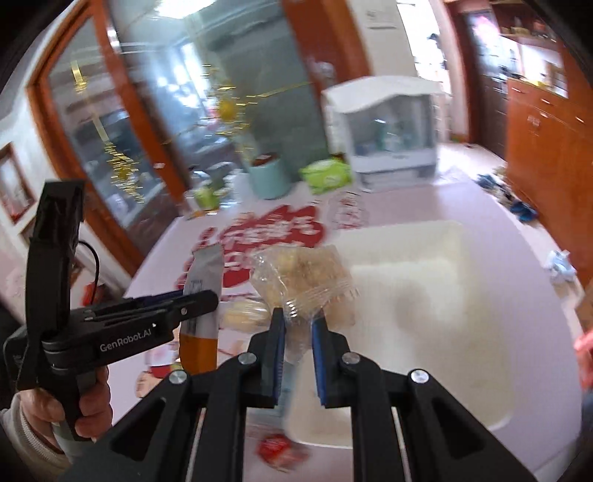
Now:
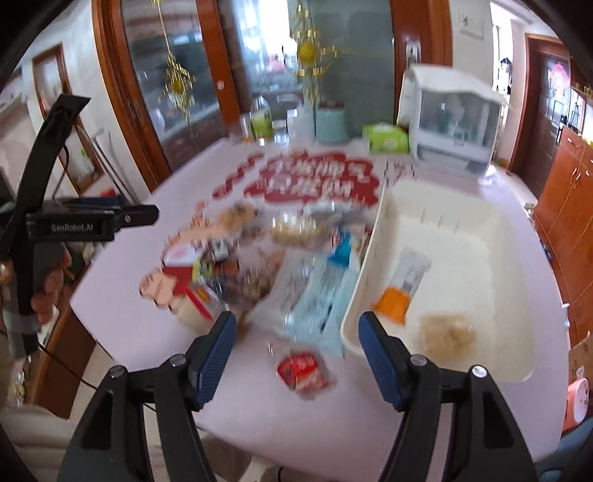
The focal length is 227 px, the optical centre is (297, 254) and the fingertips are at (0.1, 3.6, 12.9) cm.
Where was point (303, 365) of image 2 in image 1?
[275, 447]
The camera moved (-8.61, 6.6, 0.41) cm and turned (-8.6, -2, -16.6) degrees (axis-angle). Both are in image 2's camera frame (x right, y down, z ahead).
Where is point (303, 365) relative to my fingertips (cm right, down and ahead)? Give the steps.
Match in image 1: (275, 447)
Lens distortion: too large to triangulate
Estimated depth ≈ 23.5 cm
Right of the camera ≈ 0.7 cm
Down from the camera ≈ 12.5 cm
From the fingertips = (right, down, depth) - fingertips = (0.7, 12.5, 23.5) - (0.1, 3.6, 12.9) = (0.6, 8.9, 10.6) cm
Between the fingers? no
